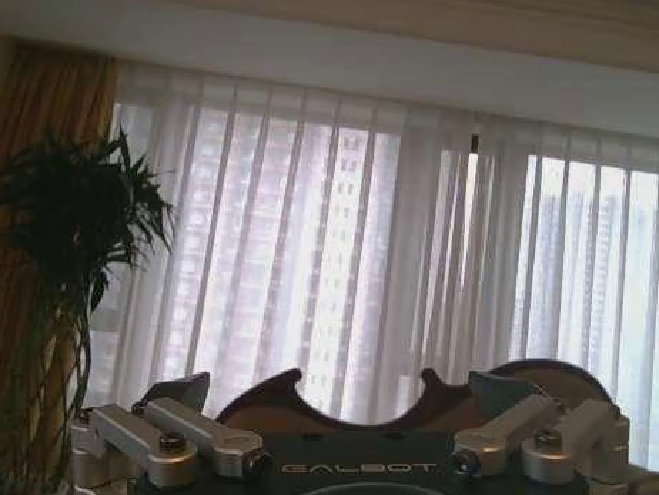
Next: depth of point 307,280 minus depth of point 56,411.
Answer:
I'd say 0.63 m.
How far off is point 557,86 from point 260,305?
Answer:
1.71 m or so.
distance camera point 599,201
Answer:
Roughly 3.05 m from the viewpoint.
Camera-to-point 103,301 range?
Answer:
Close to 2.84 m.
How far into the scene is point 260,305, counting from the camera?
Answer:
Looks like 2.85 m.
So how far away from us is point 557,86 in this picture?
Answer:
Roughly 2.45 m.
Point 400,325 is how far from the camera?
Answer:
Somewhere near 2.89 m.
